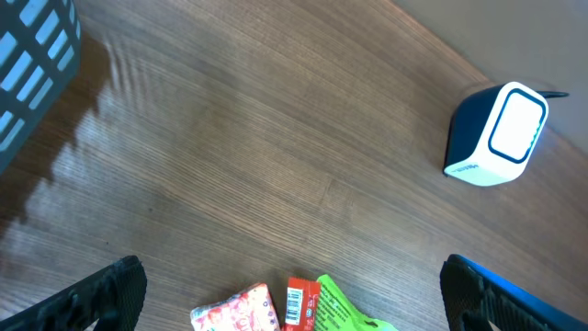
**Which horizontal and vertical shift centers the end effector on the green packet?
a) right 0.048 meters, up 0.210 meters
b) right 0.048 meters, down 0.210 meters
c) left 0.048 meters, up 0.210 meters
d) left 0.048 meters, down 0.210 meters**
b

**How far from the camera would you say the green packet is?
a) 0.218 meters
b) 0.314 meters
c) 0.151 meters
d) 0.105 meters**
b

